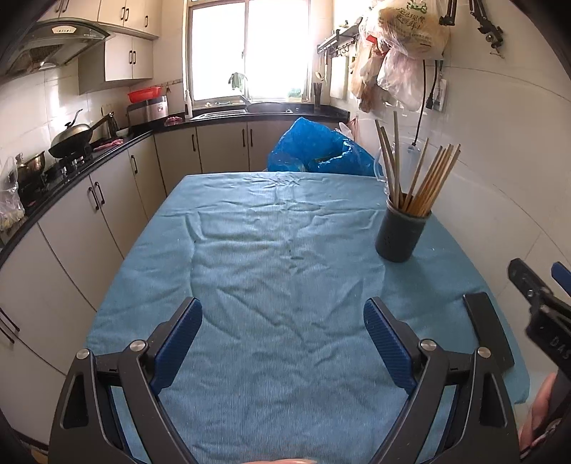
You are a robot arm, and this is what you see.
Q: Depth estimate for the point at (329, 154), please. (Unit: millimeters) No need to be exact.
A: 880
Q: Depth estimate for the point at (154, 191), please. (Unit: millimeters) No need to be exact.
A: 1434
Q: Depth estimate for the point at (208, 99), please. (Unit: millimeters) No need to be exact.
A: 1713
